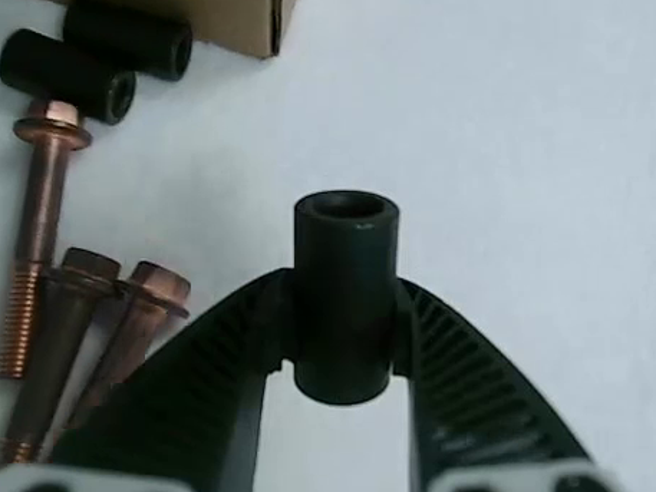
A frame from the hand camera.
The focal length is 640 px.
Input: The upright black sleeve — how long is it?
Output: 4.4 cm
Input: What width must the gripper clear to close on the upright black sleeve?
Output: 2.1 cm
